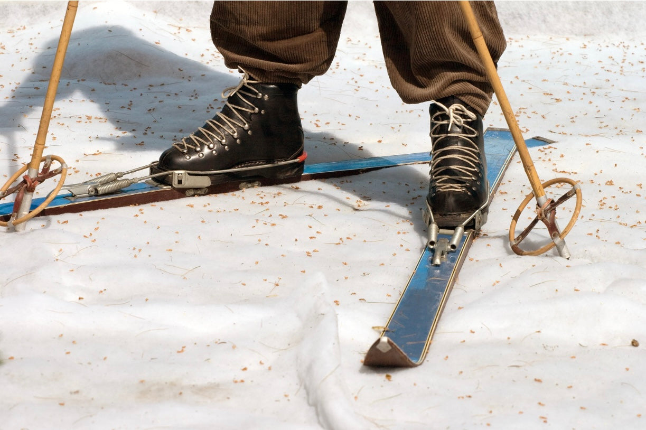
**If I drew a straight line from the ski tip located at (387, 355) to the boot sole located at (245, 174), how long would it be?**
78 centimetres

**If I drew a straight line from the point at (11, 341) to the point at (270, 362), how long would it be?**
40 centimetres

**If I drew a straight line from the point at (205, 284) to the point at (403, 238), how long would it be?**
43 centimetres

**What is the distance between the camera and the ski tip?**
148 centimetres

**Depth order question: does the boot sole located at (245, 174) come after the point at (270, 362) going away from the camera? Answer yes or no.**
yes

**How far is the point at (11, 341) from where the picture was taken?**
152 centimetres

